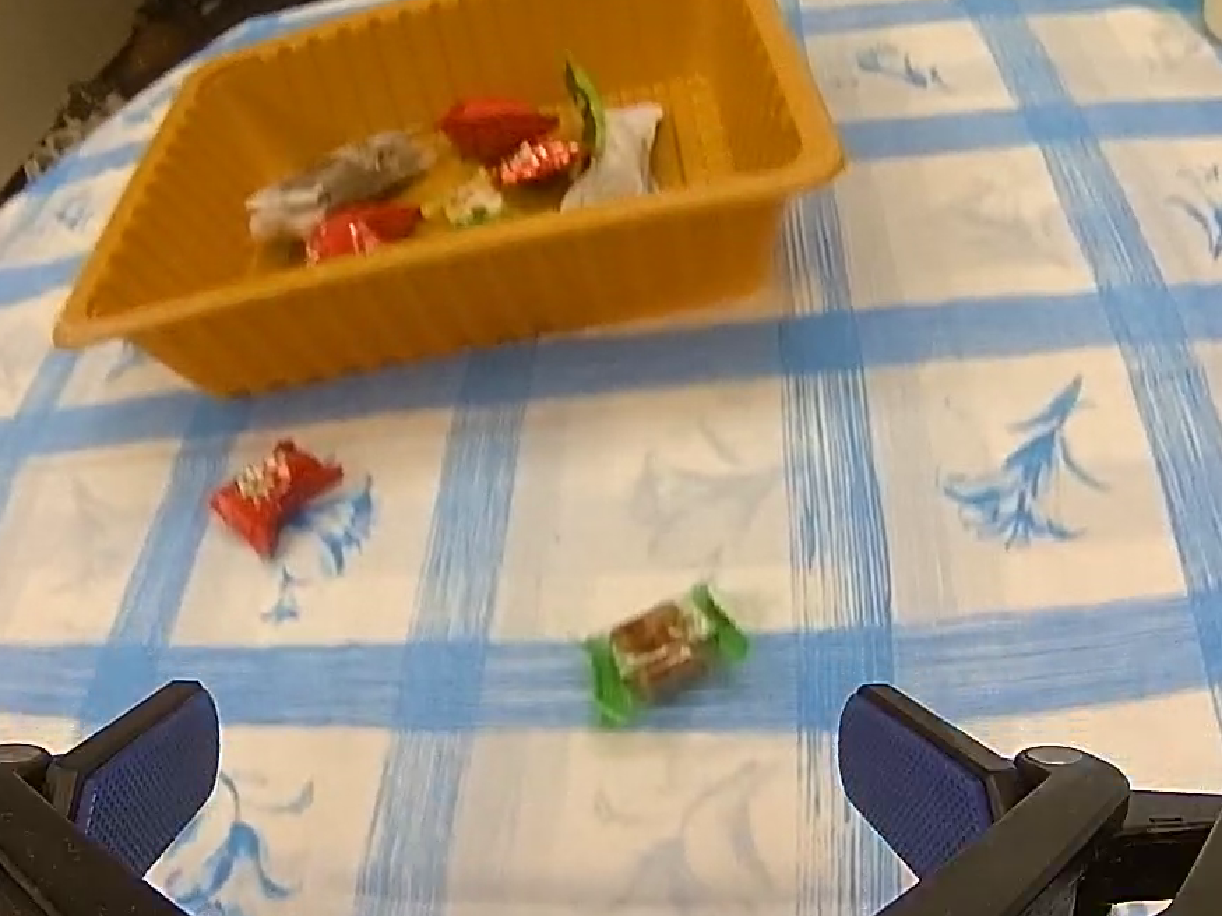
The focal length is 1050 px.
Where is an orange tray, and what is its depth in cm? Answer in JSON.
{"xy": [675, 17], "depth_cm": 44.9}
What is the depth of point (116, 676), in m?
0.326
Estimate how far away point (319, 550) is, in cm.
33.8
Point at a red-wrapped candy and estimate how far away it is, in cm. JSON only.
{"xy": [256, 503], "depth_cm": 34.1}
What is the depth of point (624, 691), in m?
0.261
